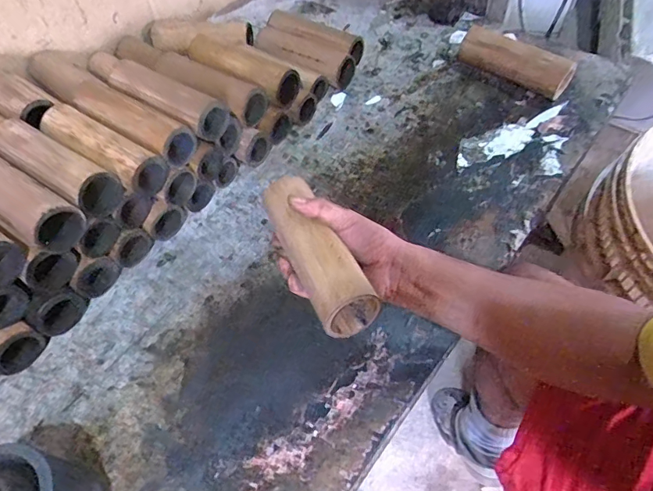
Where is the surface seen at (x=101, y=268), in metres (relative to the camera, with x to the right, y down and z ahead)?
(-0.273, 0.028, 0.555)

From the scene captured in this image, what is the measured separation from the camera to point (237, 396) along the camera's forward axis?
1.606ft

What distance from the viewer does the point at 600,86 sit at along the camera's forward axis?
74.3cm

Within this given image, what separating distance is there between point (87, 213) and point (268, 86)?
0.30 m

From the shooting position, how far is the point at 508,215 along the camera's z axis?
605mm

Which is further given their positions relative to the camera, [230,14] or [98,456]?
[230,14]

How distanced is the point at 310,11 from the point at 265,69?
1.127ft

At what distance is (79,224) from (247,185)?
9.33 inches

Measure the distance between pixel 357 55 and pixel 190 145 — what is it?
0.36 metres

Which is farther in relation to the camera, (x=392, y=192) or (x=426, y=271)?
(x=392, y=192)

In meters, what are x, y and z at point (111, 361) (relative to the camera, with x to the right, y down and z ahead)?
(-0.245, 0.132, 0.522)

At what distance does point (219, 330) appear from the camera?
1.760ft

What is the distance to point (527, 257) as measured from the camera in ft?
3.61

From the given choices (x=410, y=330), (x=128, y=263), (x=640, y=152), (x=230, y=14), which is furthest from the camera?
(x=230, y=14)

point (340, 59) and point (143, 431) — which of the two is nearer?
point (143, 431)

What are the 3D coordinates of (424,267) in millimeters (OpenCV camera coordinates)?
(92, 20, 428)

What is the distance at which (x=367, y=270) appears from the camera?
43.4cm

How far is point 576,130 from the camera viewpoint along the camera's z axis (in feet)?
2.27

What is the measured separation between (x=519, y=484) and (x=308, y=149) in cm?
51.7

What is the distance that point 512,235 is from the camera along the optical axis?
23.10 inches

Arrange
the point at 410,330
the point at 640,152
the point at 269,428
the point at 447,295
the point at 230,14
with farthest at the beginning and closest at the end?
the point at 230,14 → the point at 640,152 → the point at 410,330 → the point at 269,428 → the point at 447,295

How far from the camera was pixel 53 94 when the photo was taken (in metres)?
0.67

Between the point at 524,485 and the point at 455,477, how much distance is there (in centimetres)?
45.7
